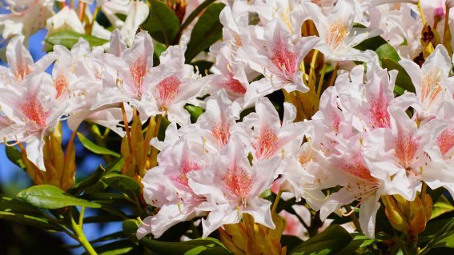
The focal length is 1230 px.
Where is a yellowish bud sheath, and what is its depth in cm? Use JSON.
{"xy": [255, 244], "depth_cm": 63.5}
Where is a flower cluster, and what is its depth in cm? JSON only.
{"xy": [255, 63], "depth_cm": 64.9}
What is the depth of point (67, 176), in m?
0.70
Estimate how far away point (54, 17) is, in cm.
78.0
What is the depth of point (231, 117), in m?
0.63
